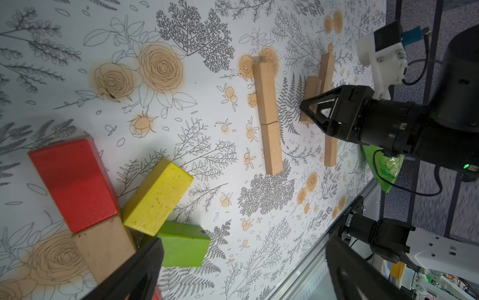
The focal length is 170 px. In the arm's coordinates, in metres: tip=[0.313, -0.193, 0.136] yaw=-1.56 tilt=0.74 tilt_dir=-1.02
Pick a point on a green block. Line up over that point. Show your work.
Green block: at (181, 244)
Going straight down, the gripper lands at: (186, 196)
Gap right in the image ~ -0.006 m
Gap up in the image ~ -0.045 m
Image right, in the arm's axes = (cos(yaw), sin(yaw)) = (cos(-1.56), sin(-1.56)) = (0.011, -1.000)
Image up, in the arm's axes = (-sin(yaw), cos(yaw)) = (1.000, 0.011)
Move = gap right * image right + gap up * image up = -0.006 * (0.011, -1.000) + (-0.045) * (1.000, 0.011) = (-0.045, 0.006) m
New position = tip + move = (0.313, -0.193) + (-0.045, 0.006) = (0.268, -0.187) m
Distance to move = sqrt((-0.045)**2 + 0.006**2) = 0.045 m
Lined up before moving (within 0.02 m)? 0.045 >= 0.02, so no
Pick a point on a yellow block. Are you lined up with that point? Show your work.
Yellow block: at (158, 192)
Going straight down, the gripper lands at: (186, 196)
Gap right in the image ~ -0.026 m
Gap up in the image ~ 0.009 m
Image right, in the arm's axes = (cos(yaw), sin(yaw)) = (cos(-1.56), sin(-1.56)) = (0.011, -1.000)
Image up, in the arm's axes = (-sin(yaw), cos(yaw)) = (1.000, 0.011)
Move = gap right * image right + gap up * image up = -0.026 * (0.011, -1.000) + 0.009 * (1.000, 0.011) = (0.009, 0.026) m
New position = tip + move = (0.313, -0.193) + (0.009, 0.026) = (0.322, -0.167) m
Distance to move = sqrt(0.009**2 + 0.026**2) = 0.028 m
Lined up (within 0.02 m)? 0.028 >= 0.02, so no
